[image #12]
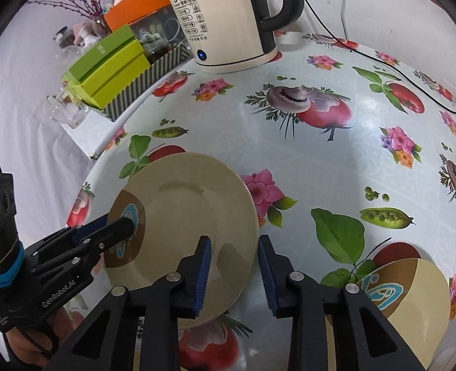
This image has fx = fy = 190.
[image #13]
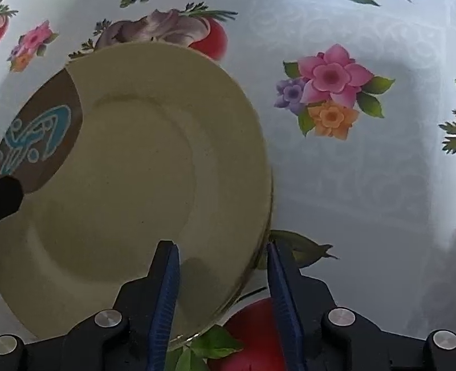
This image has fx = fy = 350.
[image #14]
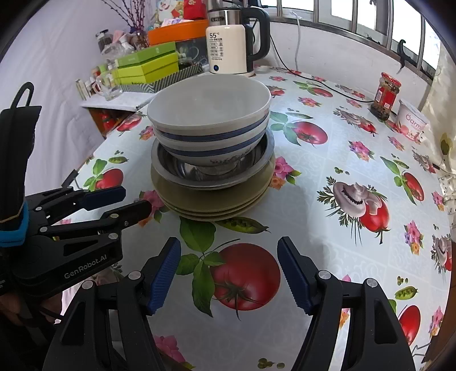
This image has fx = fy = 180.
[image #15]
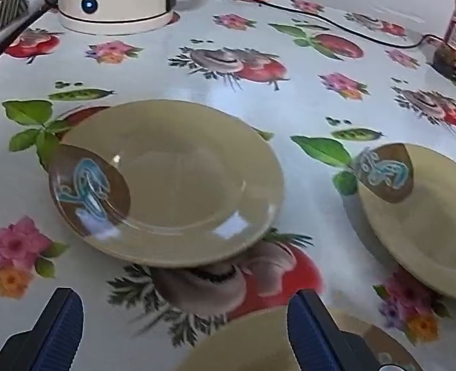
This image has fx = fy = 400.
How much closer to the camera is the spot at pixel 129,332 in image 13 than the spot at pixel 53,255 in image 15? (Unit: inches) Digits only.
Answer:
5.3
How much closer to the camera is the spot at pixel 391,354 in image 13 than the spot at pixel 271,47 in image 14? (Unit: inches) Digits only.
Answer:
16.7
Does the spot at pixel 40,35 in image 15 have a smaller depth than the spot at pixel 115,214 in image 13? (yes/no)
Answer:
no
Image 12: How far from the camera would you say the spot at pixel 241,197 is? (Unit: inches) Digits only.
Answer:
5.2
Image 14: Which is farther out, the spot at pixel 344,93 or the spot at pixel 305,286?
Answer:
spot at pixel 344,93
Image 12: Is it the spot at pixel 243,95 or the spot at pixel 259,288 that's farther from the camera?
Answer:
spot at pixel 243,95
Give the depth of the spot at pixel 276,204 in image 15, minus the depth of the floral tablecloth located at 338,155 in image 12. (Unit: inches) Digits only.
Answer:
3.9
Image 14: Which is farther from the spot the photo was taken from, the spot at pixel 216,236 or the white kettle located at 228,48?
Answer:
white kettle located at 228,48
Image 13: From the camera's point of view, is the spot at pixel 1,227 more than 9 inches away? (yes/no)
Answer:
no
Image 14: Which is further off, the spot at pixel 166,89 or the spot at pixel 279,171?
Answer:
spot at pixel 279,171
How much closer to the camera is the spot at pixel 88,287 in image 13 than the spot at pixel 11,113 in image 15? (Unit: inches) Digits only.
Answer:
6.1
